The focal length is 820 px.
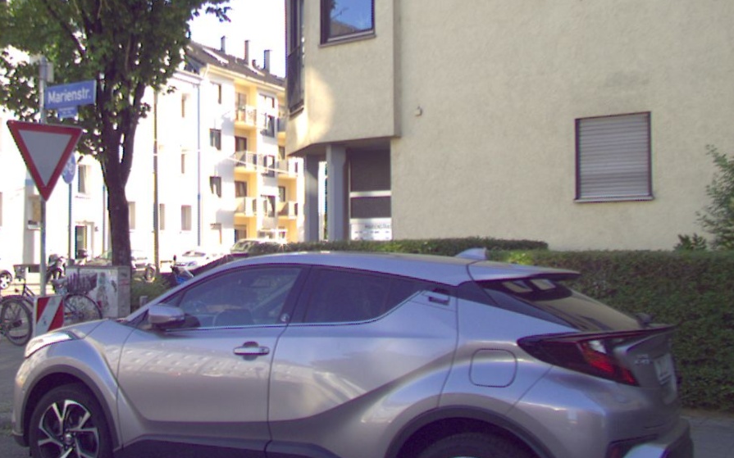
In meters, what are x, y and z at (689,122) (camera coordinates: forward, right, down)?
(10.47, 3.67, -1.22)

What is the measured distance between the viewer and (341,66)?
12.5 meters

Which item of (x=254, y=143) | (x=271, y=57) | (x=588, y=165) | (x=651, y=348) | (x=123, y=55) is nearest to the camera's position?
(x=651, y=348)

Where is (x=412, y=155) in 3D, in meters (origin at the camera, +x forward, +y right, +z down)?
(12.20, 0.60, -1.04)

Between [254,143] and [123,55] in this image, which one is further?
[254,143]

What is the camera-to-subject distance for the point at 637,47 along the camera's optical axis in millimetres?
10761

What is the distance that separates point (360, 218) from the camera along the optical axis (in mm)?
15511

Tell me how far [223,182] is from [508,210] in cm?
3866

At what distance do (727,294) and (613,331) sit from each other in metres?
3.71

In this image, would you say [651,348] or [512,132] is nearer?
[651,348]

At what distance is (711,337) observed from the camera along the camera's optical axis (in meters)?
8.60

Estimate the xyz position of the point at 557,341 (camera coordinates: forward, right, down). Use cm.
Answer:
(386, 81, 48)

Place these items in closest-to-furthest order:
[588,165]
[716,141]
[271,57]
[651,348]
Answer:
[651,348]
[716,141]
[588,165]
[271,57]

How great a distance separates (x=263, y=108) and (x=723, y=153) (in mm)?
45093

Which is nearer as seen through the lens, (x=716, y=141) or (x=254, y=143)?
(x=716, y=141)

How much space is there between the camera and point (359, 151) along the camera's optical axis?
15.4 m

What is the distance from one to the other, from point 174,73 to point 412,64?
6156 millimetres

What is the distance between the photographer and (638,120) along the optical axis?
35.3ft

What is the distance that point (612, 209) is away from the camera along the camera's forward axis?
10853 mm

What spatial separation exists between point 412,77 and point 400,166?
3.08m

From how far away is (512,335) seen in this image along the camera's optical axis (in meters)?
3.96

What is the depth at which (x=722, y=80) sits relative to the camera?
10307mm

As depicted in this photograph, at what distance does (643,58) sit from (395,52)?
10.6ft
